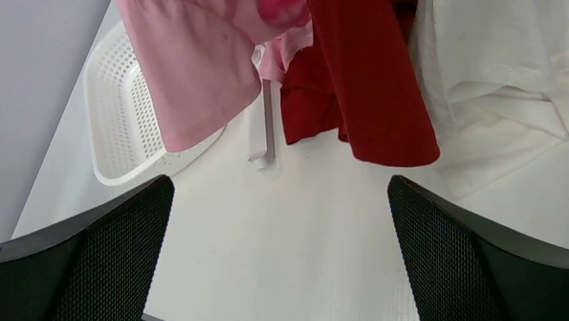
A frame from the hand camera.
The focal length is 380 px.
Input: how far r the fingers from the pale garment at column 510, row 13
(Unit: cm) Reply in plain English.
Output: That's about 18cm.
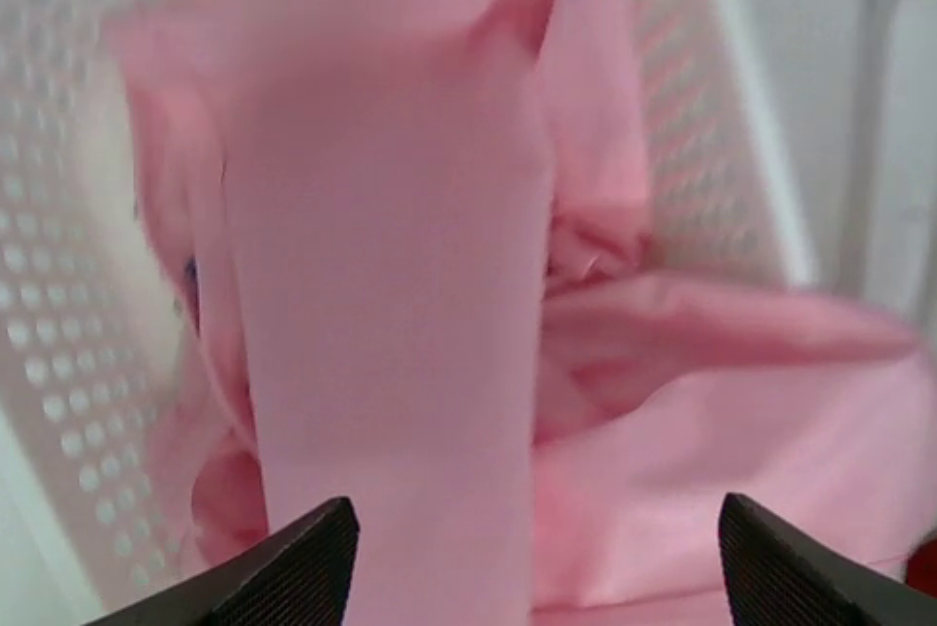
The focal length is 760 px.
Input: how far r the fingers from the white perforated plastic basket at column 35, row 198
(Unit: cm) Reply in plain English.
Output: That's about 20cm.
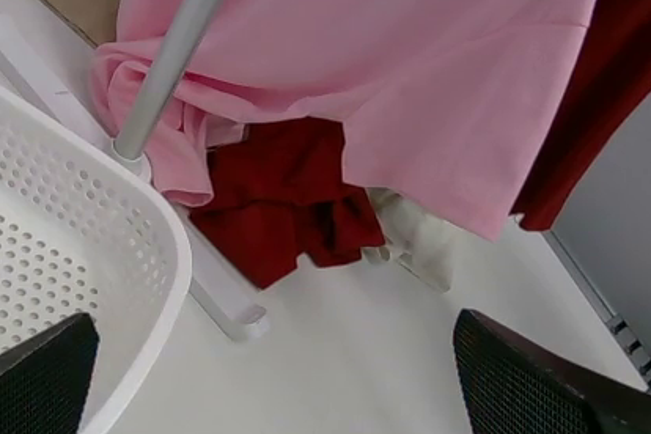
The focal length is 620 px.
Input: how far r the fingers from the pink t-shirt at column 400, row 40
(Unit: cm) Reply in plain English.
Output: That's about 32cm.
